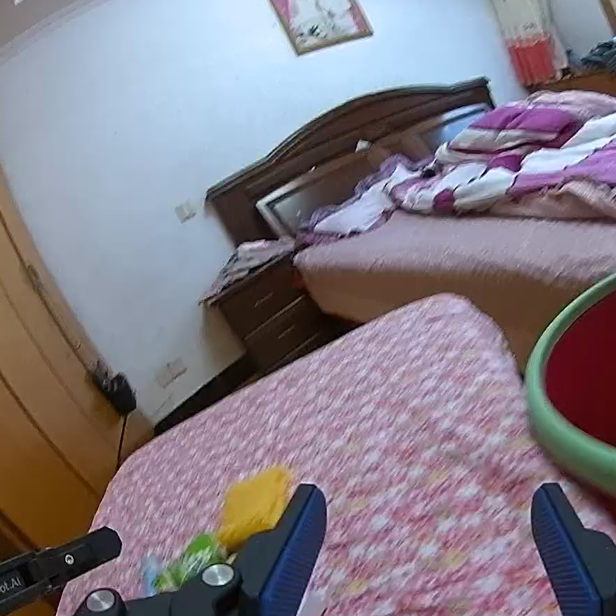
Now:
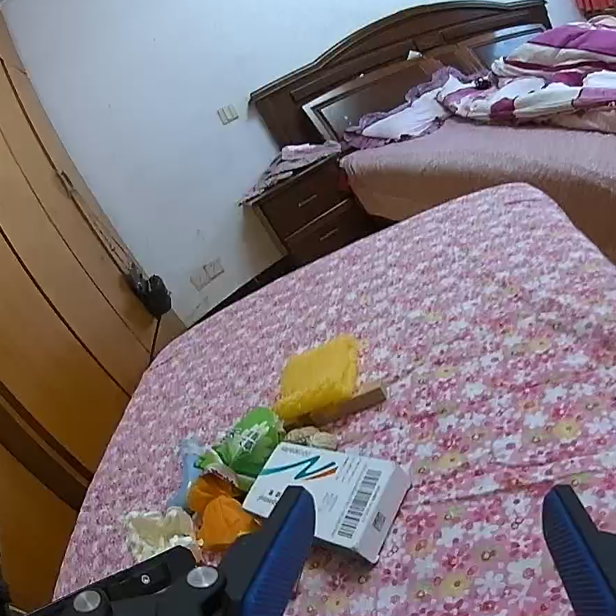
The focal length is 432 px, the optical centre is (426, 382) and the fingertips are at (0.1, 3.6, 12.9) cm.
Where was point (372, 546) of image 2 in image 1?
out of view
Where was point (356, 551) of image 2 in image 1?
out of view
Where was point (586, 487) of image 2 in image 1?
[464, 612]
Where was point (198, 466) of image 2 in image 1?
[154, 585]
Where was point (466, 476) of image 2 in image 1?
[370, 600]
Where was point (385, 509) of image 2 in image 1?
out of view
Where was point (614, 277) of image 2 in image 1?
[512, 400]
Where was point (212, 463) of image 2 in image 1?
[165, 584]
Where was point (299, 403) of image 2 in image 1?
[236, 533]
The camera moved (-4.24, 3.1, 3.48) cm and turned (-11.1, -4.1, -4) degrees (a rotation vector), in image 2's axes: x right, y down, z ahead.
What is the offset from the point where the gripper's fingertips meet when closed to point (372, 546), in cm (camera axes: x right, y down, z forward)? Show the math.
Match in image 1: out of view, so can't triangulate
Depth ~ 19.1 cm
Right of the camera ~ -2.5 cm
Down from the camera ~ 7.7 cm
Offset = (right, down, depth) - fingertips = (-2.5, 7.7, 19.1) - (0.1, 3.6, 12.9) = (-2.6, 4.1, 6.2) cm
Between the fingers? no
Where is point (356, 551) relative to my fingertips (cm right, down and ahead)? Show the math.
Match in image 1: out of view, so can't triangulate
Depth ~ 18.3 cm
Right of the camera ~ -3.2 cm
Down from the camera ~ 7.6 cm
Offset = (right, down, depth) - fingertips = (-3.2, 7.6, 18.3) - (0.1, 3.6, 12.9) = (-3.3, 4.0, 5.4) cm
Between the fingers? no
